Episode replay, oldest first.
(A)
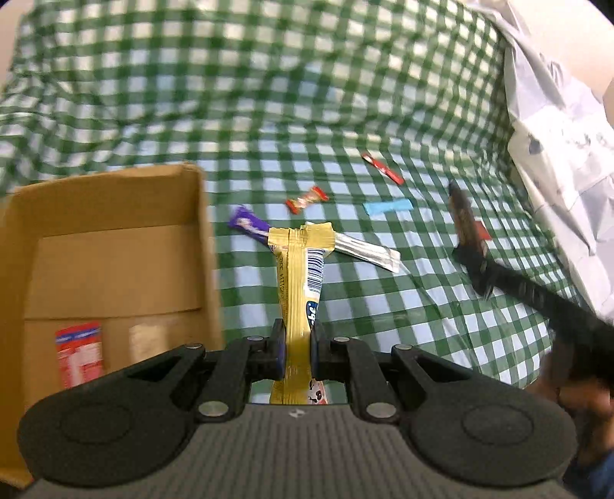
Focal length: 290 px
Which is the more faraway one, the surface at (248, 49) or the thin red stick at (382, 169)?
The farther one is the thin red stick at (382, 169).
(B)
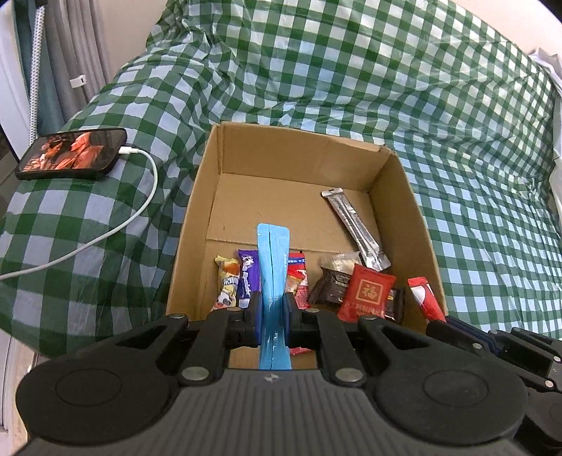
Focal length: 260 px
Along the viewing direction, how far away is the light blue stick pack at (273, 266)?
I'd estimate 0.161 m.
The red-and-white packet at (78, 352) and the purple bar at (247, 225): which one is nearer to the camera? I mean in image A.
The red-and-white packet is in front.
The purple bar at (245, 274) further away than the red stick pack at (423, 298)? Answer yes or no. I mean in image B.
Yes
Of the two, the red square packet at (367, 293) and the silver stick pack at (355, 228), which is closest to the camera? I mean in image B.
That's the red square packet.
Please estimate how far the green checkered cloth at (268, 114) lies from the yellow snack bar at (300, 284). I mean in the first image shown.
They're about 0.506 m apart.
